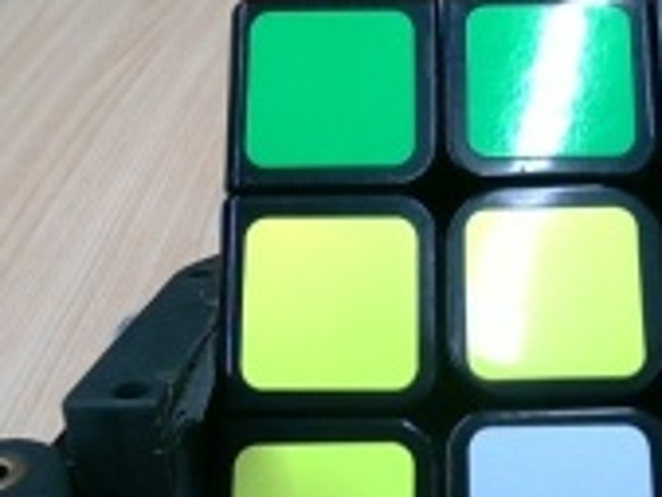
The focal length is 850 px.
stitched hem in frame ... no
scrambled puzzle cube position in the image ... (562, 346)
